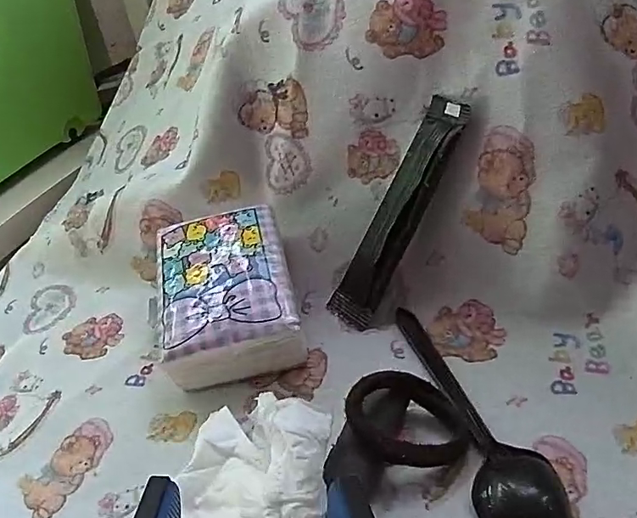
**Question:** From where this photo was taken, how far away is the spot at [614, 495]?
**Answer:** 132 mm

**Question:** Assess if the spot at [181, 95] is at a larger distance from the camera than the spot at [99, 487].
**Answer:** yes

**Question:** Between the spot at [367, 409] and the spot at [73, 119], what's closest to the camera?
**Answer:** the spot at [367, 409]

